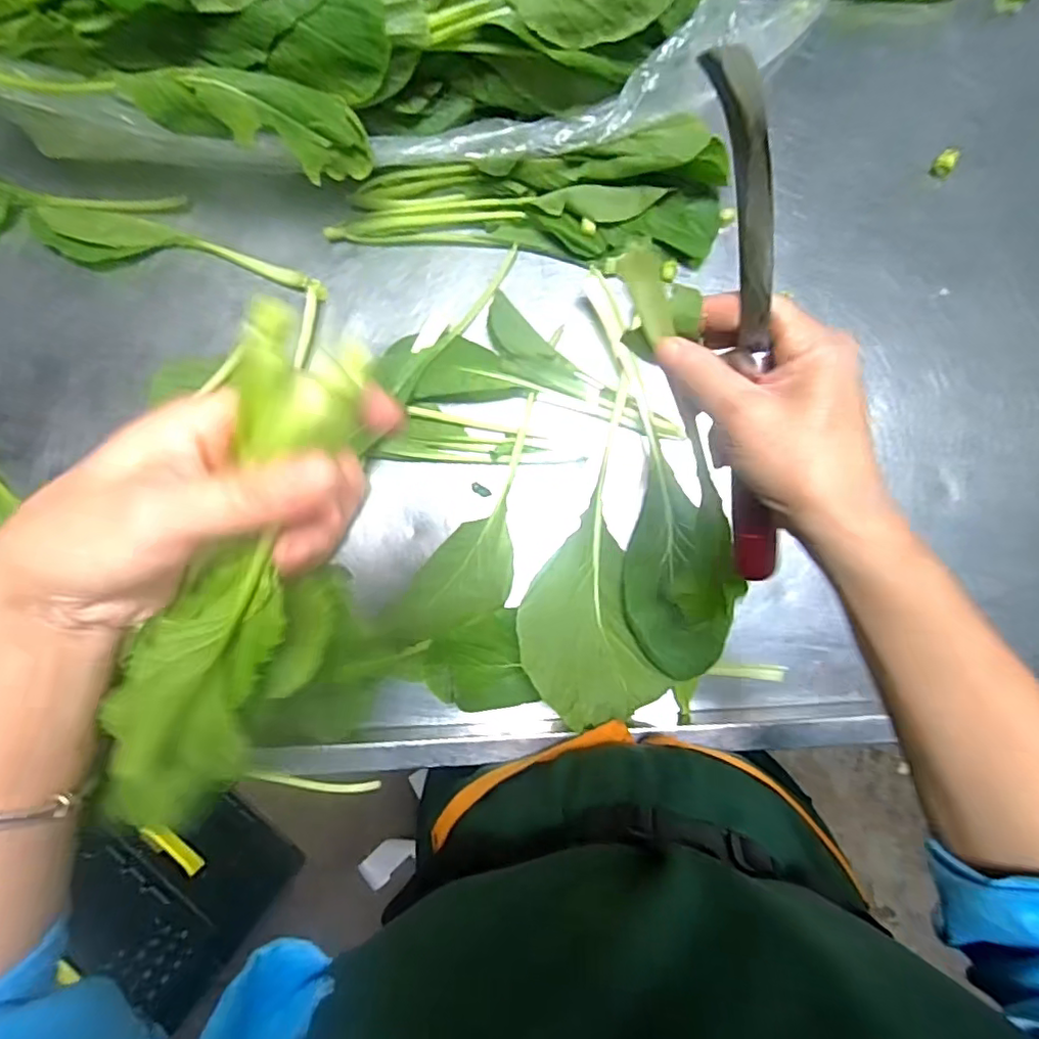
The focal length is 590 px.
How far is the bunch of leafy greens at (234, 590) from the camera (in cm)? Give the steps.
Edges: (342, 344), (159, 830)
Physical size parallel to the image plane ≈ 21.2 cm
Size in pixels = √((342 - 159)² + (830 - 344)²) = 519 px
Depth = focal length · physical size / size in pixels = 590 · 21.2 / 519 = 24.1 cm
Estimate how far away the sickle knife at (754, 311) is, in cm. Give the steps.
Edges: (731, 43), (768, 579)
Physical size parallel to the image plane ≈ 24.5 cm
Size in pixels = √((768 - 731)² + (579 - 43)²) = 537 px
Depth = focal length · physical size / size in pixels = 590 · 24.5 / 537 = 26.9 cm
